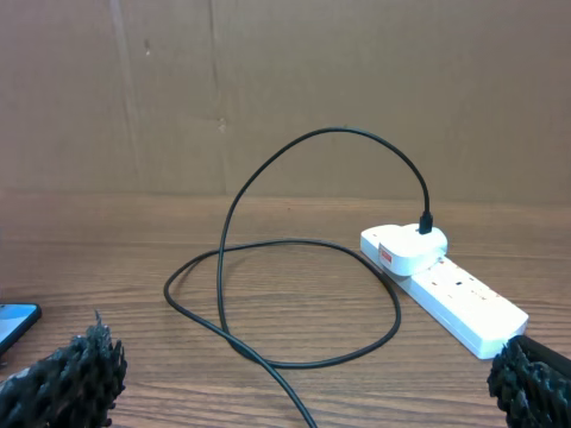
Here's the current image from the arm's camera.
whether pixel x=37, y=258 is farther from the viewer than pixel x=522, y=340
(Y/N) -> Y.
How far does the camera sit from pixel x=206, y=87, in cm? Tell me briefly. -> About 58.3 centimeters.
How far into the scene is pixel x=337, y=88, counting from the camera, in cm? Tell me briefly. -> It's roughly 55.8 centimeters from the lens.
Work out how far pixel x=303, y=195 is from the camera's viewpoint. Give it in cm. Tell me briefly. -> Its depth is about 63.5 centimeters.
